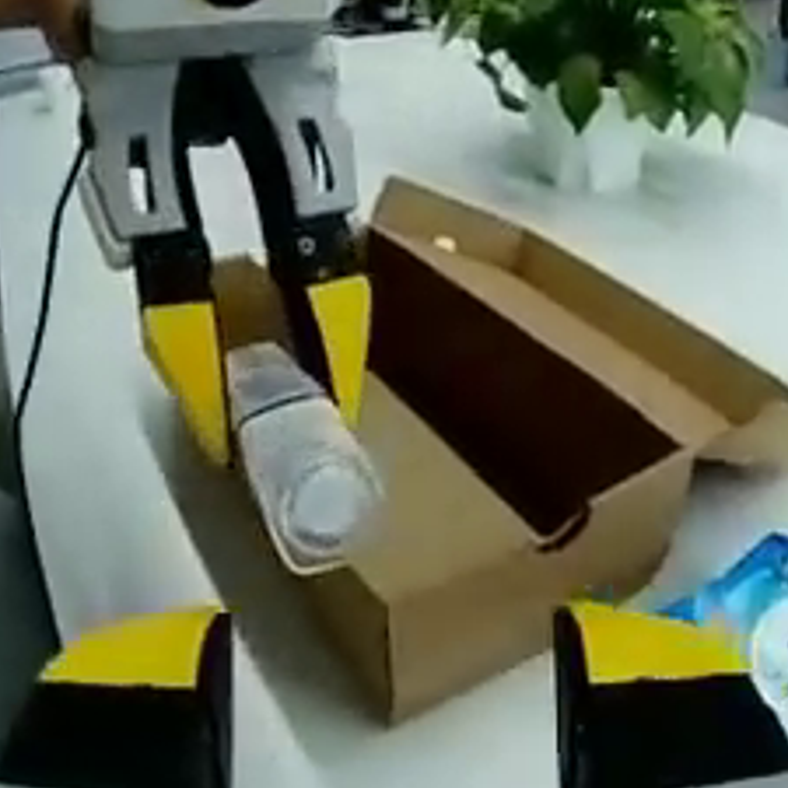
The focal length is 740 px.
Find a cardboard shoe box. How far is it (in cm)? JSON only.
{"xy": [541, 418], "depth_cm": 38.2}
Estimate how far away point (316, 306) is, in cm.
22.5
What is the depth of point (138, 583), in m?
0.34
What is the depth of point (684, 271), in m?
0.64
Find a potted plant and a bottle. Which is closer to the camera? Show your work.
Potted plant: pixel (618, 43), depth ≈ 71.0 cm
Bottle: pixel (313, 481), depth ≈ 15.8 cm
Compare the depths: 15.8 < 71.0
Closer to the camera: bottle
